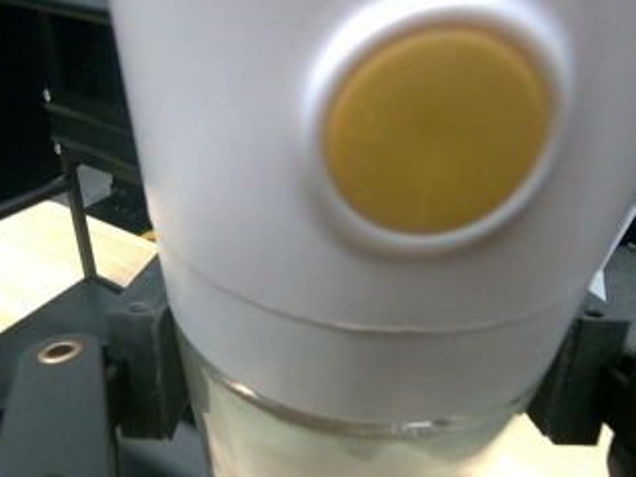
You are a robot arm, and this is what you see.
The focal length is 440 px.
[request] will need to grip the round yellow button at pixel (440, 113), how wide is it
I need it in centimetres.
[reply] 2.0 centimetres.
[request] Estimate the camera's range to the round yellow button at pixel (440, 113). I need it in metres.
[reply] 0.039 metres.
